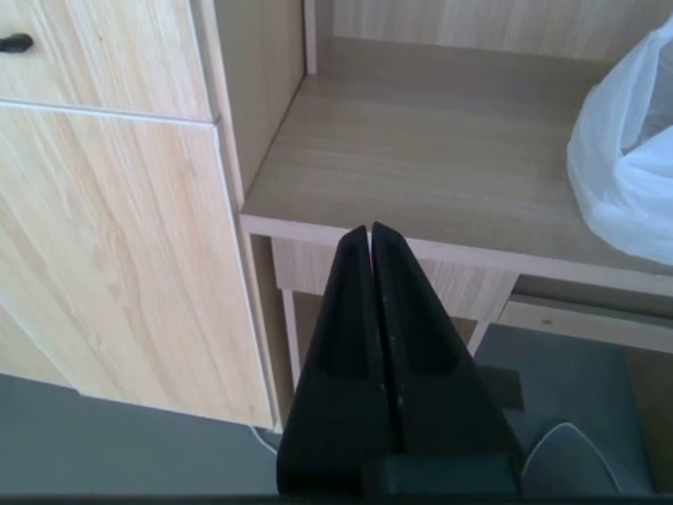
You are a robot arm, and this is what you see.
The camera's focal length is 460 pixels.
Q: Find the distance between point (x=258, y=291) and the camera. Roughly is fine.
A: 61 centimetres
Q: Is point (x=555, y=445) nearer the camera than point (x=318, y=139), or is it the reverse?
A: Point (x=318, y=139)
Q: Compare the depth of point (x=554, y=68) and point (x=607, y=376); which is closer to the camera?
A: Point (x=554, y=68)
Q: If I drew a straight line from point (x=334, y=35) to point (x=555, y=445), how long would it be? Roughly is fine.
A: 95 centimetres
Q: Find the distance between point (x=258, y=291) and point (x=554, y=68). Roughly is fine.
A: 55 centimetres
Q: Depth reading at point (x=324, y=54)? Roughly is fine.
A: 70 centimetres
Q: Give the depth of point (x=334, y=35) relative to the camera. Roughly is fine.
A: 75 centimetres
Q: how far is it point (x=607, y=376) to point (x=324, y=54)
Roughly is fine.
A: 98 centimetres
